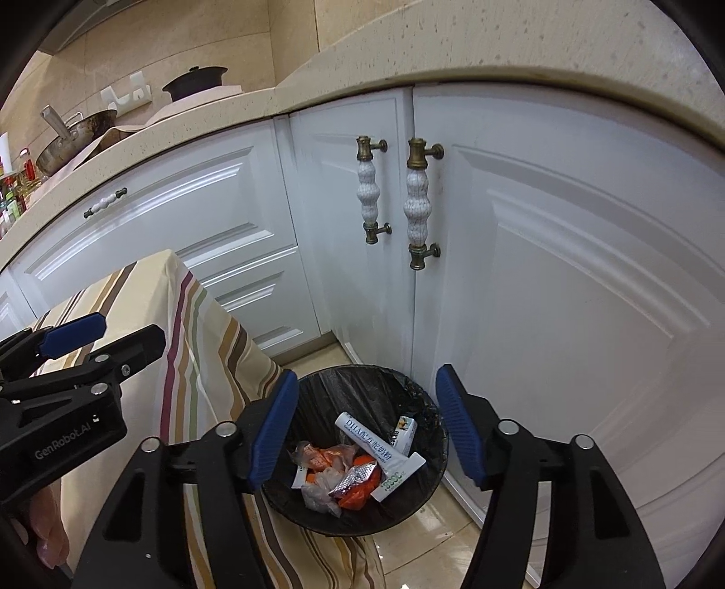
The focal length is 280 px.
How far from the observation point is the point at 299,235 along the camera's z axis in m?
0.643

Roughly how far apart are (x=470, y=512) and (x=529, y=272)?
47.1cm

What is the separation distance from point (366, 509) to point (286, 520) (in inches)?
4.62

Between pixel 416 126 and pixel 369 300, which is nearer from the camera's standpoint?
pixel 416 126

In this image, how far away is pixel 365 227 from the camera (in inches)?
11.44

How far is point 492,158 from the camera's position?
15.4cm

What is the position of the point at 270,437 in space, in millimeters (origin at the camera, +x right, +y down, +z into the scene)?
(-30, 42, 78)

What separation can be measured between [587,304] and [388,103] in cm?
23.0

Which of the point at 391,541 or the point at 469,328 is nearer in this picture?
the point at 469,328

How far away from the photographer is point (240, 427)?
0.076 meters

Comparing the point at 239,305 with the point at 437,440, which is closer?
the point at 437,440

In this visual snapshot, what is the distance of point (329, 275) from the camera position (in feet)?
2.067

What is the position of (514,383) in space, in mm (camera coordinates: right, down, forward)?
(131, 70, 215)

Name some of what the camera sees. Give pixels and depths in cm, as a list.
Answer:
- striped cloth [150,308]: 24.0 cm
- round black bin [408,399]: 40.6 cm

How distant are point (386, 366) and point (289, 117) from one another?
21.60 inches

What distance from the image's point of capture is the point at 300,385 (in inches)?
16.90

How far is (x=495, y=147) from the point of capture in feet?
0.481

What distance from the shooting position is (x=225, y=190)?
1.618ft
